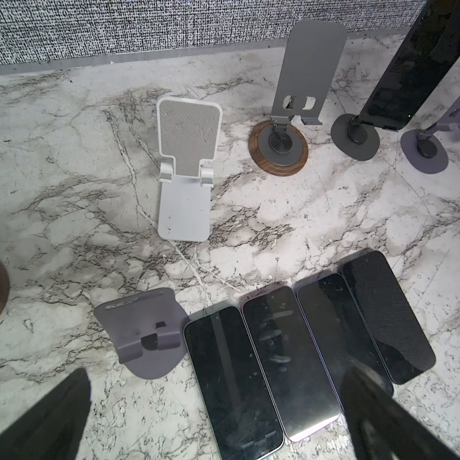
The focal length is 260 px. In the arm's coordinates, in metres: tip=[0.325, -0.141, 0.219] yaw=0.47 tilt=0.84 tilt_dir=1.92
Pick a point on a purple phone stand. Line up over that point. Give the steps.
Purple phone stand: at (143, 320)
Spot straight below the gripper: (186, 355)
Offset right in the picture: about -0.042 m
Offset up in the picture: about 0.030 m
Picture right, in the arm's axes = (cos(yaw), sin(yaw)) = (cos(0.47), sin(0.47)) = (0.892, 0.453)
Picture up, in the arm's axes = (-sin(yaw), cos(yaw)) = (-0.453, 0.892)
Move = offset right * picture right + offset up * picture up = -0.042 * (0.892, 0.453) + 0.030 * (-0.453, 0.892) = (-0.051, 0.008) m
Target = tip + move = (0.325, -0.141) + (-0.051, 0.008) = (0.274, -0.133) m
Length of the move = sqrt((-0.051)^2 + 0.008^2) = 0.052 m
Lined up already (within 0.02 m)? 0.052 >= 0.02, so no
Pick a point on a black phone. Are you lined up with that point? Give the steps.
Black phone: at (243, 417)
Spot straight below the gripper: (186, 355)
Offset right in the picture: about 0.063 m
Offset up in the picture: about -0.058 m
Picture right, in the arm's axes = (cos(yaw), sin(yaw)) = (cos(0.47), sin(0.47)) = (0.892, 0.453)
Picture up, in the arm's axes = (-sin(yaw), cos(yaw)) = (-0.453, 0.892)
Move = offset right * picture right + offset up * picture up = 0.063 * (0.892, 0.453) + (-0.058) * (-0.453, 0.892) = (0.082, -0.023) m
Target = tip + move = (0.325, -0.141) + (0.082, -0.023) = (0.407, -0.164) m
Length of the move = sqrt(0.082^2 + (-0.023)^2) = 0.085 m
Lined up (within 0.02 m)? 0.085 >= 0.02, so no
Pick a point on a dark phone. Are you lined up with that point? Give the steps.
Dark phone: at (450, 21)
Spot straight below the gripper: (186, 355)
Offset right in the picture: about 0.265 m
Offset up in the picture: about 0.317 m
Picture right, in the arm's axes = (cos(yaw), sin(yaw)) = (cos(0.47), sin(0.47)) = (0.892, 0.453)
Picture up, in the arm's axes = (-sin(yaw), cos(yaw)) = (-0.453, 0.892)
Move = offset right * picture right + offset up * picture up = 0.265 * (0.892, 0.453) + 0.317 * (-0.453, 0.892) = (0.093, 0.403) m
Target = tip + move = (0.325, -0.141) + (0.093, 0.403) = (0.418, 0.262) m
Length of the move = sqrt(0.093^2 + 0.403^2) = 0.414 m
Lined up (within 0.02 m)? 0.414 >= 0.02, so no
